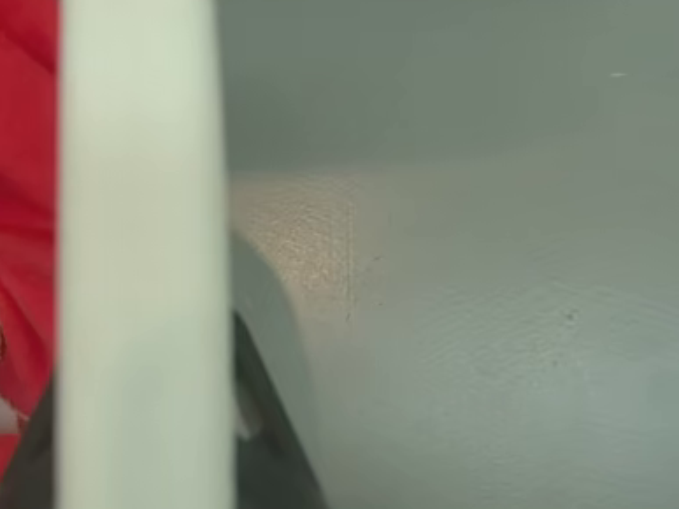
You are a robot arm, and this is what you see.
Has the point at [579, 478] got more than 13 centimetres of space between it and the camera?
yes
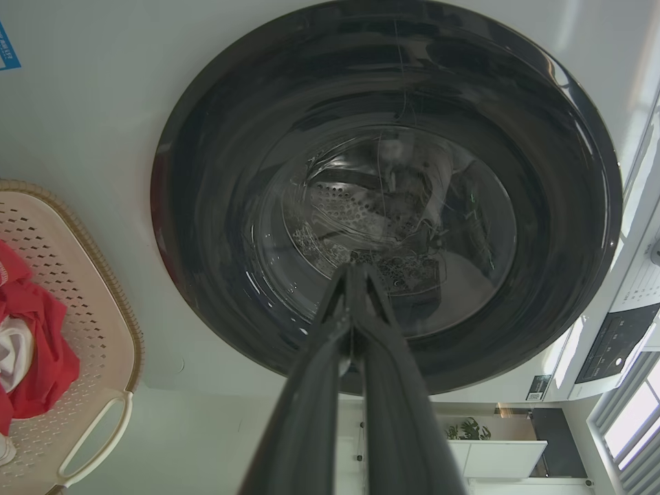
Has the point at [130, 171] got more than 80 centimetres of space between it and the camera?
no
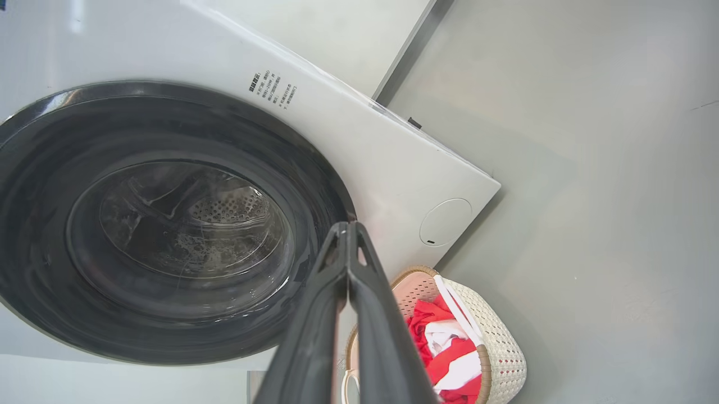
Has the point at [306, 82] got more than 17 centimetres of space between it and the camera?
yes
